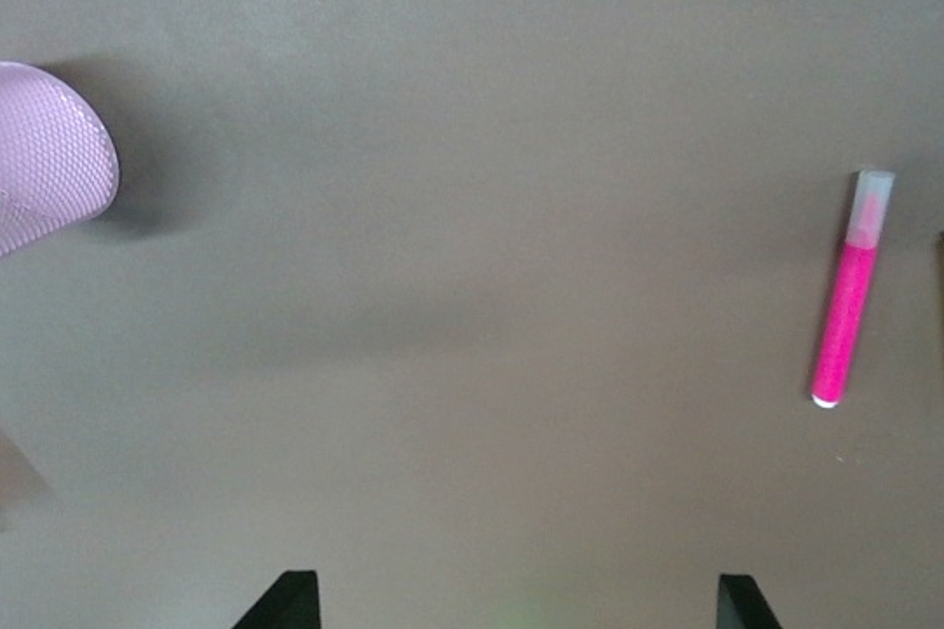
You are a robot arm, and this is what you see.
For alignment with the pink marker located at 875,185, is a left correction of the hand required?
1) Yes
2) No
2) No
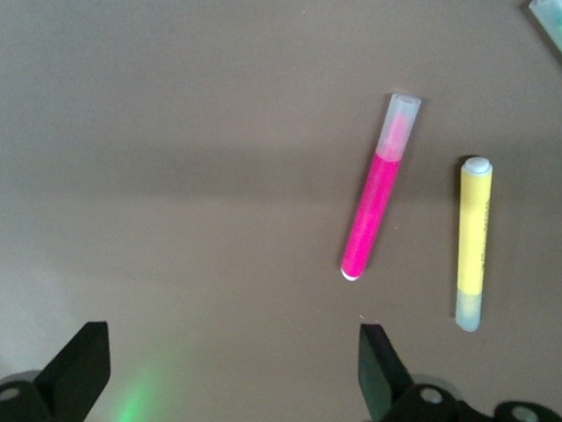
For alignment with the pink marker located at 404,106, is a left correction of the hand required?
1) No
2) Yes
1) No
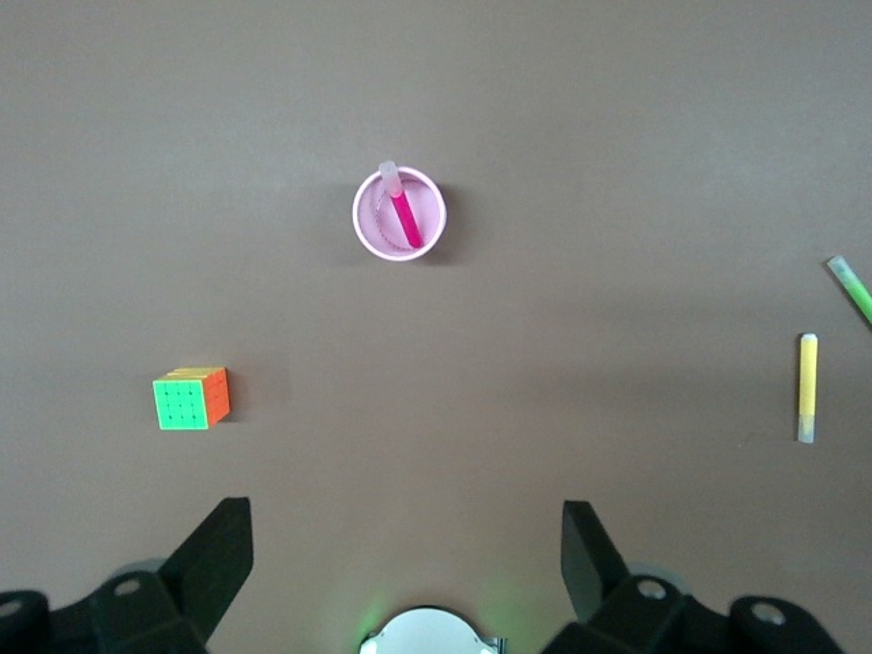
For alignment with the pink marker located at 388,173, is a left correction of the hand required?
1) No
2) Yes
2) Yes
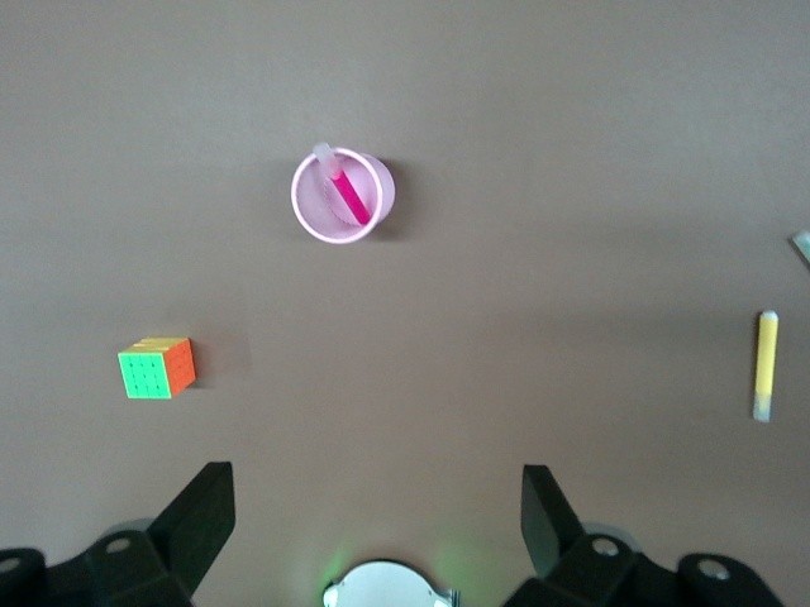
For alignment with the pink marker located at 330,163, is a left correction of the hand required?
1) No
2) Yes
2) Yes
